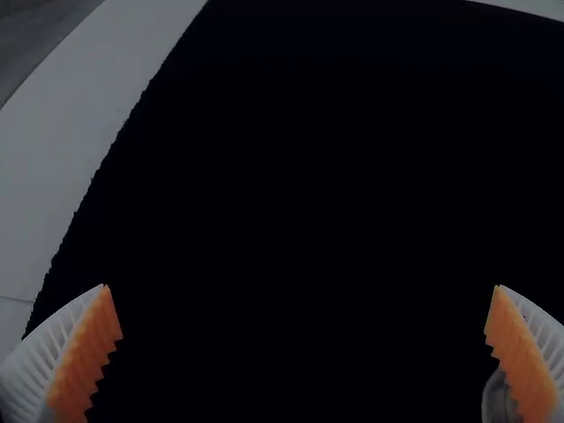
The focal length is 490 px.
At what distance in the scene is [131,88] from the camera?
43.6 centimetres

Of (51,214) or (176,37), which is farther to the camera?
(176,37)

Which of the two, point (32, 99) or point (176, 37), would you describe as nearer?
point (32, 99)

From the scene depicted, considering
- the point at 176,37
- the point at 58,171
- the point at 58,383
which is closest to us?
the point at 58,383

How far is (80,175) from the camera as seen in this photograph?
0.34 metres

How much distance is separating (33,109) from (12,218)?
0.17 metres

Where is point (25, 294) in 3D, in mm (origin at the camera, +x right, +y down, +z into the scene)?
(-185, 49, 263)

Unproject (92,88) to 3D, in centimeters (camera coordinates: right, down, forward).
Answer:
(-22.3, -13.7, 44.3)

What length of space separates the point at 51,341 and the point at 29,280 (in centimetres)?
22.7

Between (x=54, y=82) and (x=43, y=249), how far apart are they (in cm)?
27.0

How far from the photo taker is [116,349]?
0.23 metres

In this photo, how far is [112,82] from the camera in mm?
448

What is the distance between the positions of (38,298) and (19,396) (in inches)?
8.08

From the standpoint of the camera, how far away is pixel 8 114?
0.42 m

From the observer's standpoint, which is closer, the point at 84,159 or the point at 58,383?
the point at 58,383

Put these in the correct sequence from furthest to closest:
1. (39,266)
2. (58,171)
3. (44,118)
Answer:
(44,118) > (58,171) > (39,266)

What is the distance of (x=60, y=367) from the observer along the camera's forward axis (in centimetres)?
8.0

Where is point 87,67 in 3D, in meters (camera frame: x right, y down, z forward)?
(-0.253, -0.176, 0.480)

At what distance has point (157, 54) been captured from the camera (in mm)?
489

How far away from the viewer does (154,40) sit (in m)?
0.52

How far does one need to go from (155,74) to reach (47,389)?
0.41 meters

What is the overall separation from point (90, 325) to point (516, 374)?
10.3 centimetres

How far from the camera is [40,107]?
0.43m
